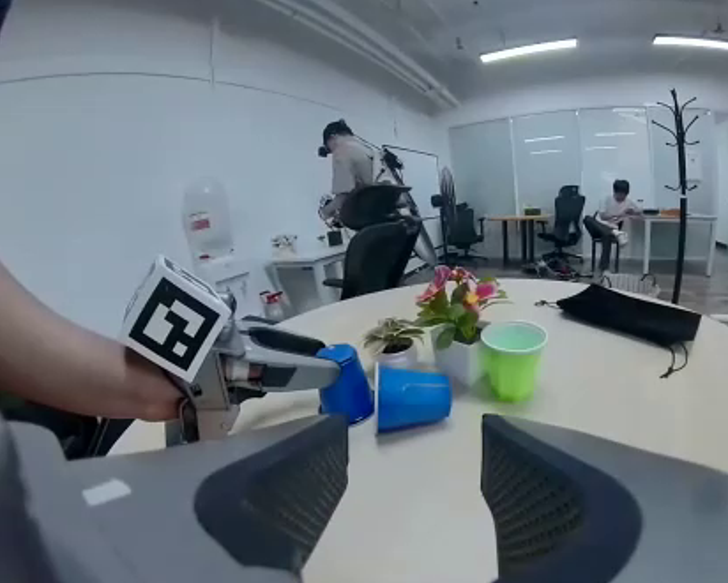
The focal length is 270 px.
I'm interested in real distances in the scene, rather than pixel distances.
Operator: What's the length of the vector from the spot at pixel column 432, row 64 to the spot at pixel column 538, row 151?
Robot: 2.23 metres.
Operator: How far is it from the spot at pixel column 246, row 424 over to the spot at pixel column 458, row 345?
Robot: 0.28 metres.
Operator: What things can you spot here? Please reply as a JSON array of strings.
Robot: ["blue cups", "green cup", "potted plant with pink flowers", "small potted plant", "black drawstring pouch", "gripper with a black-and-white marker cube", "office chairs", "coat rack", "water dispenser", "desks", "people"]
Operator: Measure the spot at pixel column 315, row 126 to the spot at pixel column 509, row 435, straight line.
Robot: 2.87 metres.
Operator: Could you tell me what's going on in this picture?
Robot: A gripper at the left reaches toward blue cups on a round table that also holds potted plants, a green cup and a black pouch, with two people in the office behind.
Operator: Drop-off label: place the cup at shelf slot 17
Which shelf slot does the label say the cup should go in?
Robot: Slot 17
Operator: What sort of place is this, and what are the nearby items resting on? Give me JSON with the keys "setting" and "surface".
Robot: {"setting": "office", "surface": "light-coloured round table"}
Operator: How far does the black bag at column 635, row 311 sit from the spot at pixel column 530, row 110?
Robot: 4.56 metres.
